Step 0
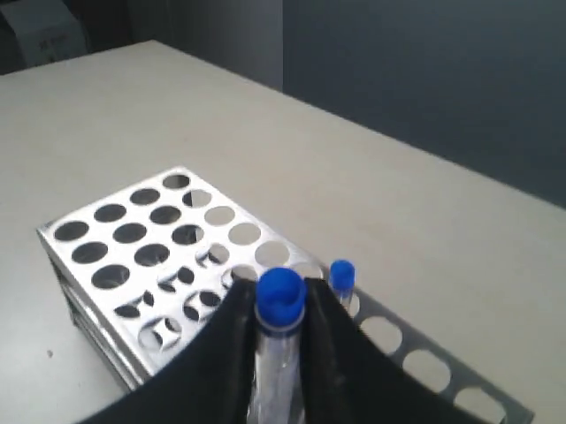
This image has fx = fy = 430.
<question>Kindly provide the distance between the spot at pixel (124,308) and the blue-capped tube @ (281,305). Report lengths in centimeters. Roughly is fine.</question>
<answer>16</answer>
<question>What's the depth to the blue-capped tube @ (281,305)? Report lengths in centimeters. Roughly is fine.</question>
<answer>10</answer>
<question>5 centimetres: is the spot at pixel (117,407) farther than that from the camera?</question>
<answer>Yes.</answer>
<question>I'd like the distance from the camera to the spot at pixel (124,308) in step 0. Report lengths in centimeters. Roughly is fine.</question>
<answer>23</answer>
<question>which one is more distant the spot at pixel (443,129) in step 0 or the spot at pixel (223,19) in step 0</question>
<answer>spot at pixel (223,19) in step 0</answer>
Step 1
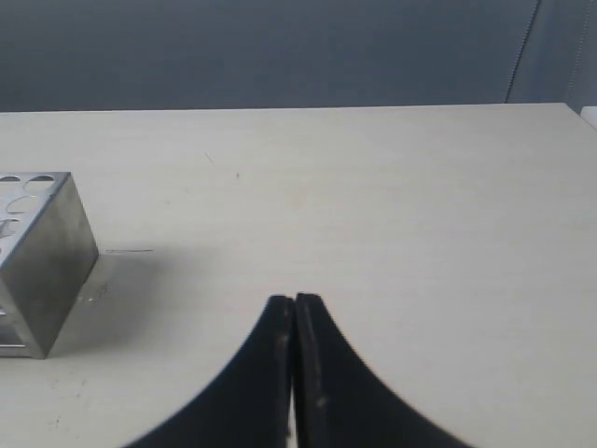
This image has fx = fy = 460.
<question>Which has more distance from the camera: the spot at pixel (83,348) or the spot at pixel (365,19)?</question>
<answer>spot at pixel (365,19)</answer>
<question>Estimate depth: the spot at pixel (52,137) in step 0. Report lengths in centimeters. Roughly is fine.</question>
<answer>56</answer>
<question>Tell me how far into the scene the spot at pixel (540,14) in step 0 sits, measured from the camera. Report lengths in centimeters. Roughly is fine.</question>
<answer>61</answer>
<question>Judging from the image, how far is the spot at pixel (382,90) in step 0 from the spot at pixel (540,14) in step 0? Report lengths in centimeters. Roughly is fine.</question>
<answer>32</answer>
